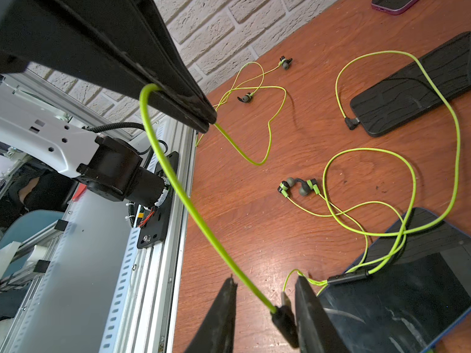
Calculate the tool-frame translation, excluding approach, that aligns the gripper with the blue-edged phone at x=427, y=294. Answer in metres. right 0.120; down 0.058
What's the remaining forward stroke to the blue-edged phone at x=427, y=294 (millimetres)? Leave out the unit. 39
